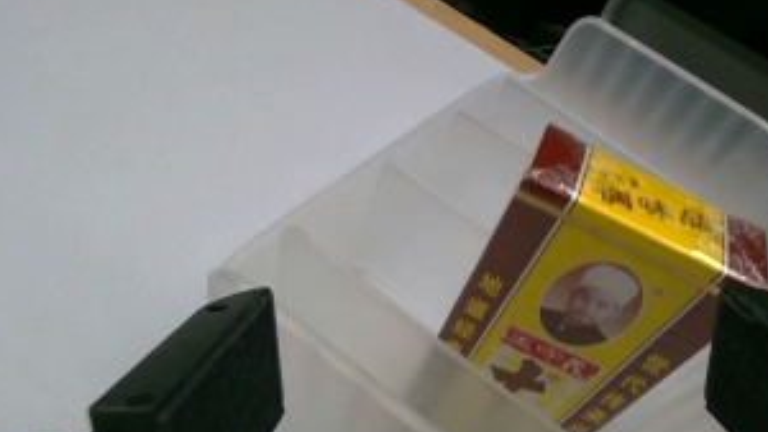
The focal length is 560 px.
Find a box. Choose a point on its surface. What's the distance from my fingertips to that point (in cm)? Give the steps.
Where the fingertips would meet: pixel (491, 308), depth: about 11.2 cm
Box: pixel (582, 315), depth: about 14.0 cm
Forward = object depth - fingertip depth = 14.0 - 11.2 = 2.8 cm
Right of the fingertips: about 2.5 cm
Down from the fingertips: about 0.4 cm
Total distance = sqrt(forward^2 + right^2 + down^2) = sqrt(2.8^2 + 2.5^2 + 0.4^2) = 3.8 cm
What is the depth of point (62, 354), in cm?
19.0
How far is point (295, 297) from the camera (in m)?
0.18
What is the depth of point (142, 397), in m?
0.06
